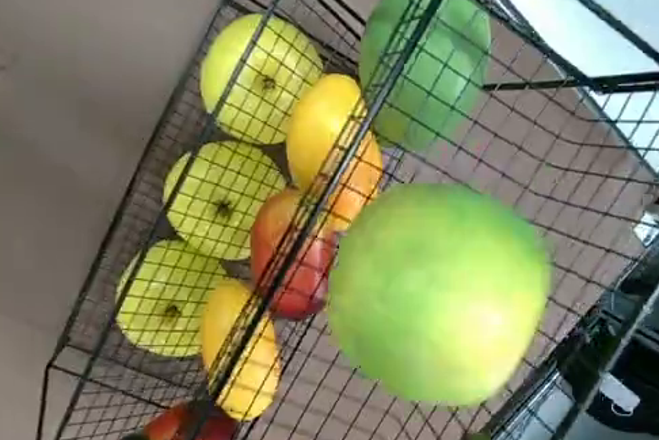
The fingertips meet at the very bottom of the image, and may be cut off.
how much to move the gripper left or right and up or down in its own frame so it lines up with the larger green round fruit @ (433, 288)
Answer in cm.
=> right 4.4, up 3.5
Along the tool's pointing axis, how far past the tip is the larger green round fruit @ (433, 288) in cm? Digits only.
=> 4.9
